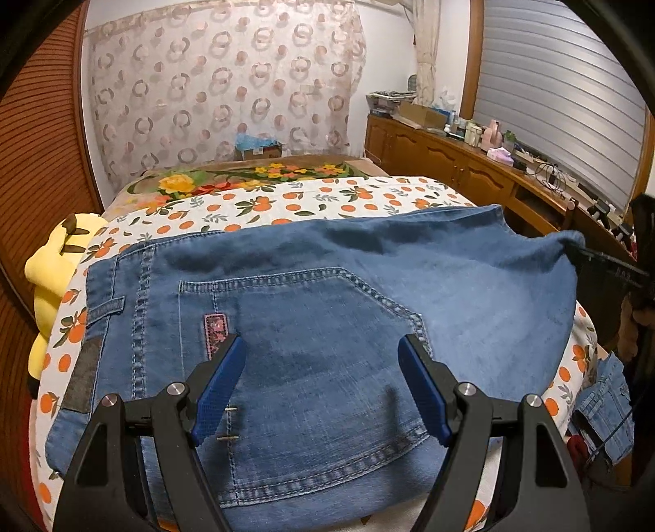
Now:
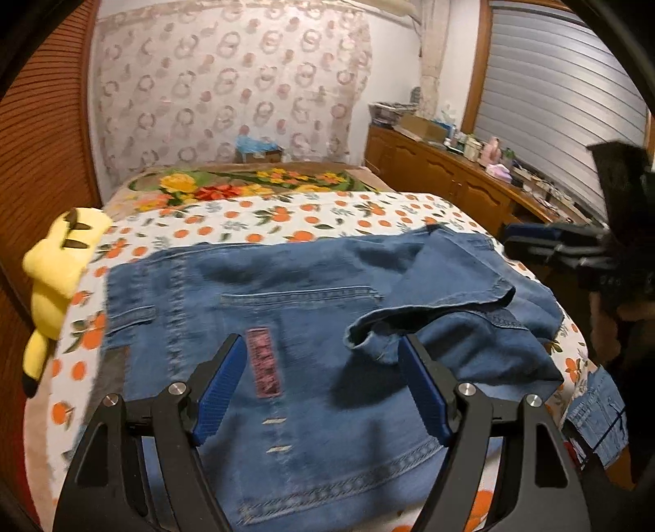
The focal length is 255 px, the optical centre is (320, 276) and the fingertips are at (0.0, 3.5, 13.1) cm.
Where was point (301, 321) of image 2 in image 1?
[261, 306]
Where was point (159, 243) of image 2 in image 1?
[143, 240]
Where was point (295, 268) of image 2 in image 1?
[256, 253]
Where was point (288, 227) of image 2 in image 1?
[268, 215]
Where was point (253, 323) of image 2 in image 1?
[211, 309]
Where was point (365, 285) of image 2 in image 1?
[334, 266]
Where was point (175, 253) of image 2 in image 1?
[146, 245]
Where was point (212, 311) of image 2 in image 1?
[174, 299]
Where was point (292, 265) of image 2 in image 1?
[253, 249]
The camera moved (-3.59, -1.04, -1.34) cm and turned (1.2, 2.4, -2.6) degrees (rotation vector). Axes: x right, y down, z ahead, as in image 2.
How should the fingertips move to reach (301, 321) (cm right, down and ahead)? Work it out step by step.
Match in image 1: (261, 306)
Lens distortion: small
With the camera's turn undone = (261, 306) rotated by (-1.2, -2.4, 2.6) degrees = (248, 309)
Disparity in x = 248 - 301 = -53 px
Pixels from centre = 248 - 320 = -72 px
Depth = (focal length × move right - pixels from centre × move ahead) / disparity = (255 × (-3.59) - (-72) × (-1.34)) / (-53) = (-915.45 - 96.48) / (-53) = -1011.93 / (-53) = 19.1 cm
Right of the camera = (x - centre x) × depth / focal length = (301 - 320) × 19.1 / 255 = -1.4 cm
Down from the camera = (y - centre y) × depth / focal length = (321 - 276) × 19.1 / 255 = 3.4 cm
Offset = (right, down, depth) - fingertips = (-1.4, 3.4, 19.1) - (0.0, 3.5, 13.1) = (-1.4, -0.1, 6.0) cm
If I closed now, would that point be between the fingertips? no
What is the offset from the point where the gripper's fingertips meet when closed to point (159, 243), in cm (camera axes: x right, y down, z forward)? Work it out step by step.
Match in image 1: (143, 240)
Lens distortion: too large to triangulate
Depth by eye ≈ 27.5 cm
Right of the camera ≈ -20.4 cm
Down from the camera ≈ -4.2 cm
Offset = (right, down, depth) - fingertips = (-20.4, -4.2, 27.5) - (0.0, 3.5, 13.1) = (-20.4, -7.7, 14.4) cm
If I closed now, would that point be between the fingertips? no
